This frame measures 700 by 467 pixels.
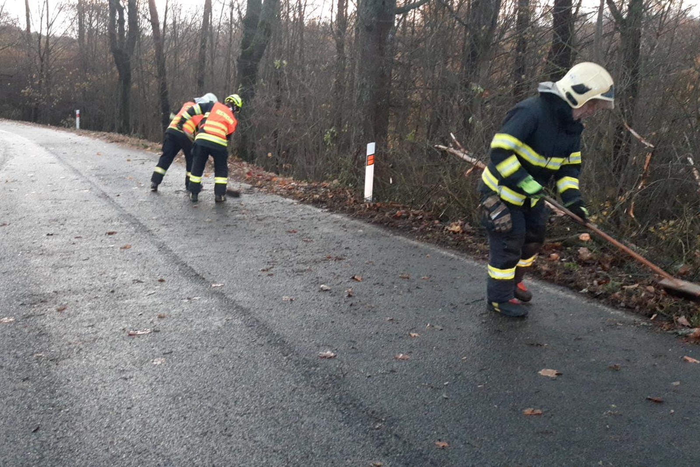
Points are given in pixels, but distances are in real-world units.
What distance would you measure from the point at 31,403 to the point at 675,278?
4.97 meters

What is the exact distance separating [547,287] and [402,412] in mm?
3018

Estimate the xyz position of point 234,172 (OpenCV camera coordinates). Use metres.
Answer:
(-2.60, -1.38, 16.16)

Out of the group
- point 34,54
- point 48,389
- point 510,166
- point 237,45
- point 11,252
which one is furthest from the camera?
point 34,54

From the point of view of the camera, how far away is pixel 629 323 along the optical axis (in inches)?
214

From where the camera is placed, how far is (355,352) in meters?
4.79

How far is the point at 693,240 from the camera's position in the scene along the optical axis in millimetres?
7004

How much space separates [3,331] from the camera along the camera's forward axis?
202 inches

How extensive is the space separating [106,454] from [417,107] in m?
9.72

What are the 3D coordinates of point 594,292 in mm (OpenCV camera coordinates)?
(2139, 513, 6262)

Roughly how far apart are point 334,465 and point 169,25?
37886 millimetres

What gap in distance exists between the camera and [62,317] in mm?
5441

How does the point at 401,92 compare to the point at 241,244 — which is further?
the point at 401,92

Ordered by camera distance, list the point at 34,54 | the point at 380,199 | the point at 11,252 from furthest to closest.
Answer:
the point at 34,54, the point at 380,199, the point at 11,252

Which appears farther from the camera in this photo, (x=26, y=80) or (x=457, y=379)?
(x=26, y=80)

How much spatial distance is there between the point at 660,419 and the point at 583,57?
792 centimetres

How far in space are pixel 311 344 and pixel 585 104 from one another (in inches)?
100

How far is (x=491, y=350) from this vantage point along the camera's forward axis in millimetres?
4840

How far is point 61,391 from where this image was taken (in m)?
4.11

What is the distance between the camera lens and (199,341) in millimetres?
4961

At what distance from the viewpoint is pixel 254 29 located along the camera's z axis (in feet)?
66.2

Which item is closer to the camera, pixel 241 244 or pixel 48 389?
pixel 48 389

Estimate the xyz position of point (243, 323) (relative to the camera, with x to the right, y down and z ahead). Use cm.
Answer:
(-80, 67, 538)
